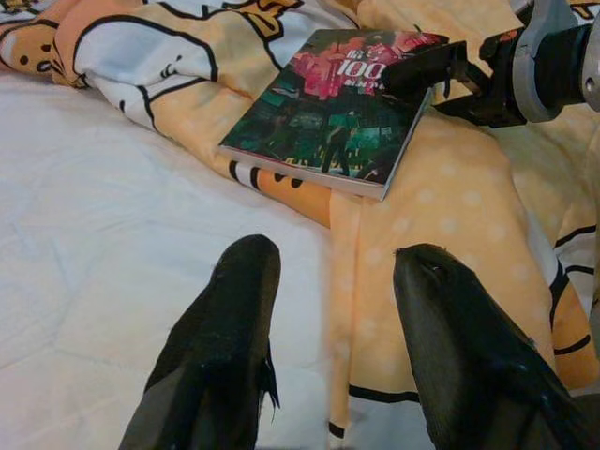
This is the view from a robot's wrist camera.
Can you tell how far the spot at (x=86, y=67) is from the camera?
0.354 m
Looking at this photo, is the spot at (x=261, y=379) or the spot at (x=48, y=300) farther from where the picture was taken?
the spot at (x=48, y=300)
Along the viewing direction, how far away is the spot at (x=22, y=82)?
0.435 m
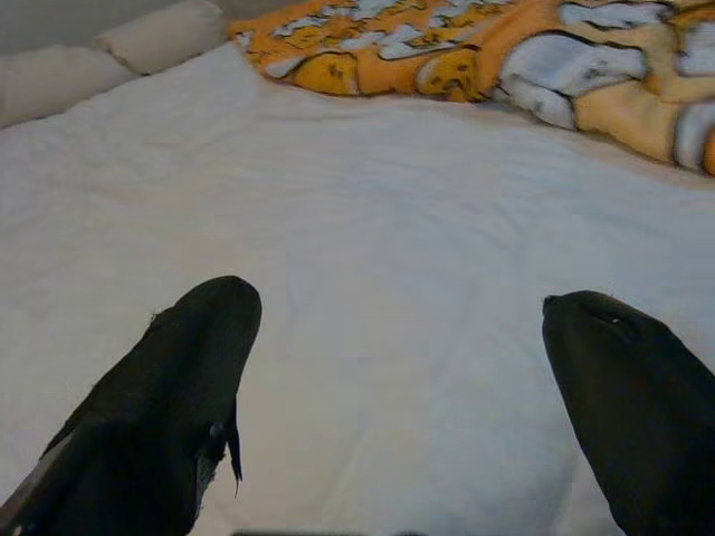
Can you tell how far the spot at (x=203, y=66) is from the camera?
0.987 m
Looking at this photo, is the spot at (x=177, y=70) or the spot at (x=493, y=178) farther from where the picture was taken?
the spot at (x=177, y=70)
Along the viewing direction, how far away is the spot at (x=525, y=345)?
0.305 m
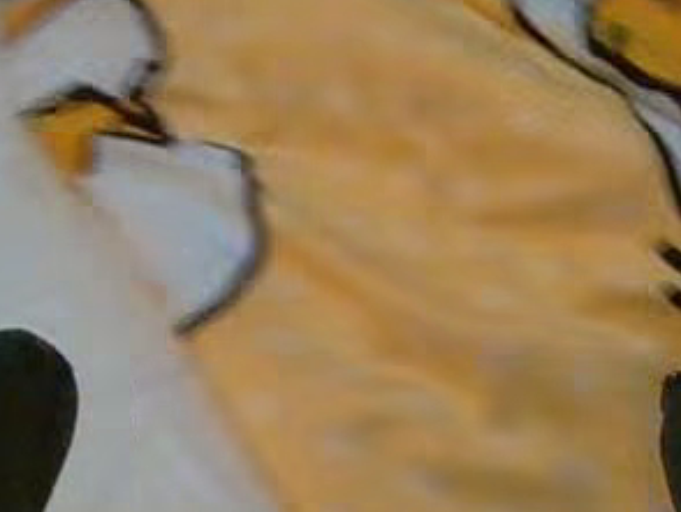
Can you tell how far the spot at (x=598, y=374) is from the camera?
0.295 m
Looking at this photo, is the spot at (x=272, y=388) or the spot at (x=24, y=256) farther from where the picture was taken?
the spot at (x=24, y=256)
Along the viewing direction, how far away is the spot at (x=54, y=362)?
0.095 m
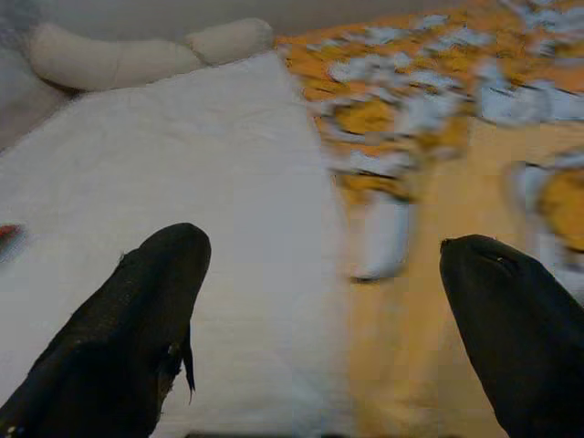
Can you tell how far the spot at (x=42, y=125) is from the camera?
1.007 m
Looking at this photo, is the spot at (x=201, y=273) or the spot at (x=160, y=98) farther from where the picture was taken?
the spot at (x=160, y=98)
Along the viewing direction, how far away is the spot at (x=492, y=280)?
0.079 m
